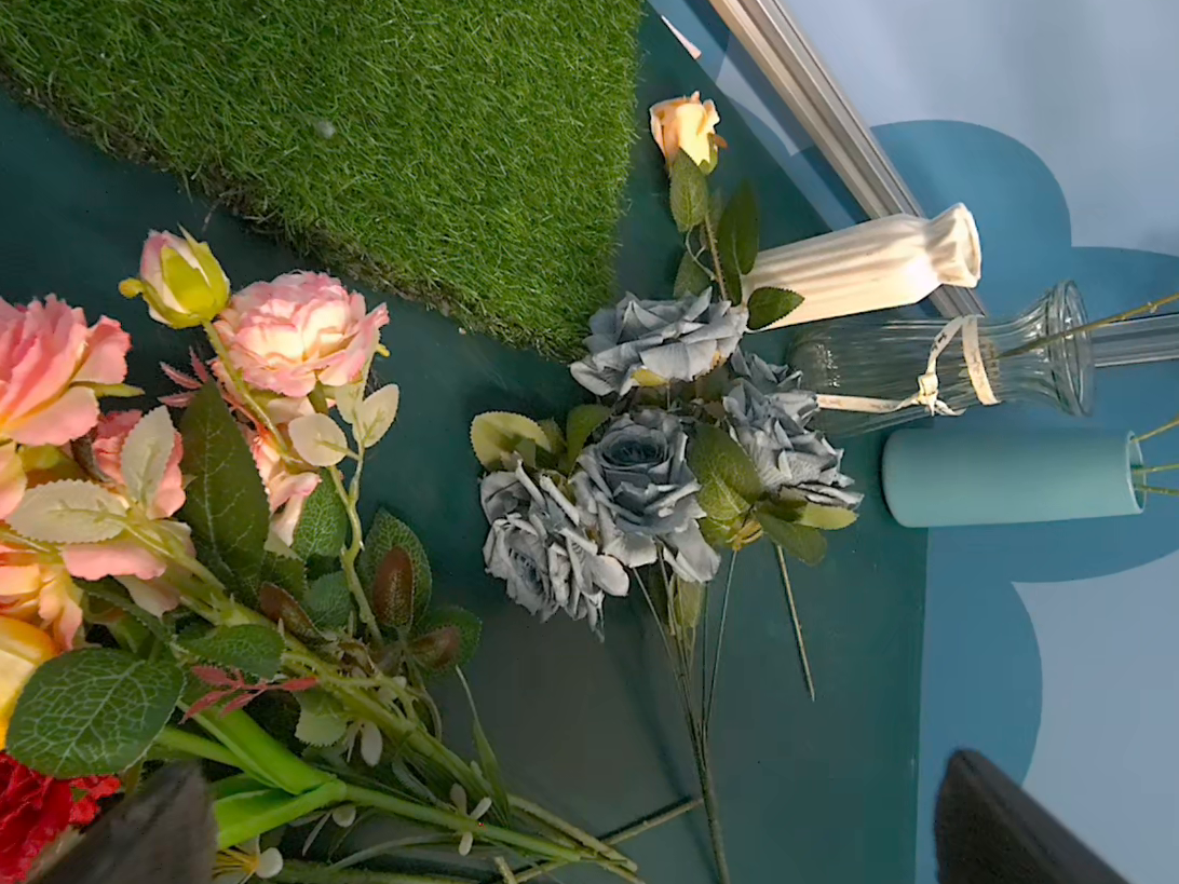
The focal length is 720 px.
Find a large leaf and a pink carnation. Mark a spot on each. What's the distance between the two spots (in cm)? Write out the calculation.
Large leaf: at (94, 708), depth ≈ 19.4 cm
Pink carnation: at (296, 330), depth ≈ 26.1 cm
Gap across the image ≈ 10.0 cm
Depth gap = 26.1 − 19.4 = 6.7 cm
Total distance = √(gap across the image² + depth gap²) = √(10.0² + 6.7²) = 12.0 cm
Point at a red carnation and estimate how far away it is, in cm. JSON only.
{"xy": [0, 811], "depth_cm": 19.8}
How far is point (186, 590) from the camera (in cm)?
23.5
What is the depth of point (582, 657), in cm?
42.9
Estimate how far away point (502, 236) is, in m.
0.40
